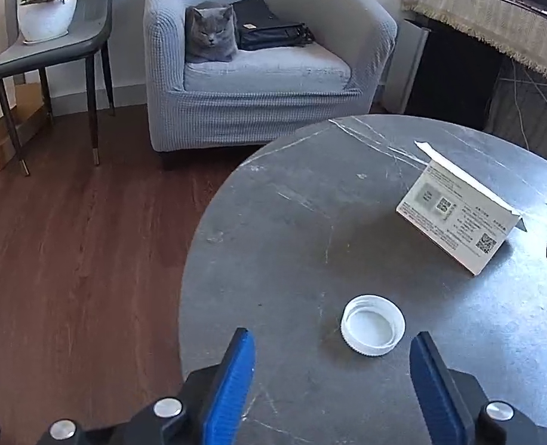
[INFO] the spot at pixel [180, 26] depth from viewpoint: 80.0 cm
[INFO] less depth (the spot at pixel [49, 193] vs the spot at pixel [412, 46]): the spot at pixel [49, 193]
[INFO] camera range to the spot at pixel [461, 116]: 152.1 cm
